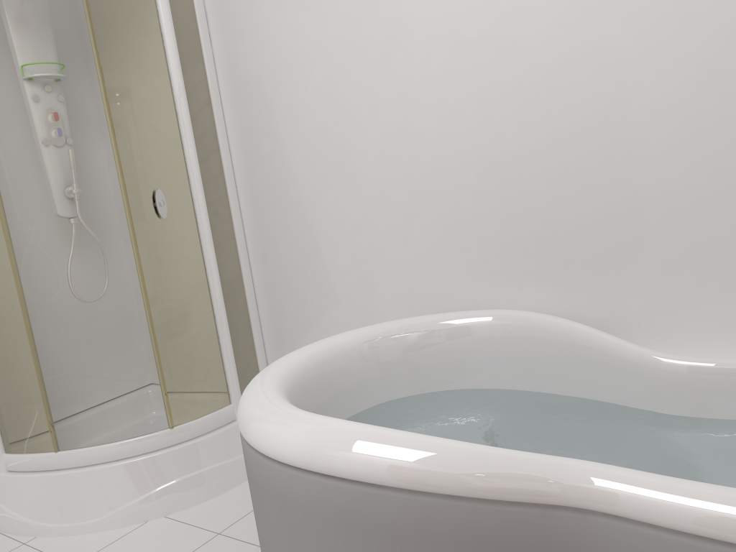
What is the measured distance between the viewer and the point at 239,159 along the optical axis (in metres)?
2.58

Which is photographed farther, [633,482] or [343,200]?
[343,200]

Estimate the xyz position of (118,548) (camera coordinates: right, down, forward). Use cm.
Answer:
(-84, 92, 216)

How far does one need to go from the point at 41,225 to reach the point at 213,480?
1.38m

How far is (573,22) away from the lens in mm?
1741

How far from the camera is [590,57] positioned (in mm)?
1735

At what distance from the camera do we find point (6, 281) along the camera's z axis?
219cm

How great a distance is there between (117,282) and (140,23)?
1330 millimetres

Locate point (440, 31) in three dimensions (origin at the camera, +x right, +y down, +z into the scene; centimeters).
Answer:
(23, -76, 197)

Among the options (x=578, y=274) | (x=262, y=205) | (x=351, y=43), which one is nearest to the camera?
(x=578, y=274)

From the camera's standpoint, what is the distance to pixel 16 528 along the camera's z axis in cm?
234

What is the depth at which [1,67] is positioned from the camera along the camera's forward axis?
2704 mm

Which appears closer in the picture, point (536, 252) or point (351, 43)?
point (536, 252)

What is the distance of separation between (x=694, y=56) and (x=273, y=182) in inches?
59.3

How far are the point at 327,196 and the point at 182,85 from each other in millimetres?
673

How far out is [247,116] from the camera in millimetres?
2506

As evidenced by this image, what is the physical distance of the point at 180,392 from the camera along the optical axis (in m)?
2.36

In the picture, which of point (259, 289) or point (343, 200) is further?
point (259, 289)

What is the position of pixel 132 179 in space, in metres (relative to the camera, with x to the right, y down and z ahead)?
(-0.83, -0.34, 2.24)

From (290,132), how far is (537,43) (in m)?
0.98

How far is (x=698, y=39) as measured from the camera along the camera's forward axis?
1.58 metres

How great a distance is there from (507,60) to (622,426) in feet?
3.51

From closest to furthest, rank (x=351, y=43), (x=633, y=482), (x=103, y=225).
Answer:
(x=633, y=482) < (x=351, y=43) < (x=103, y=225)
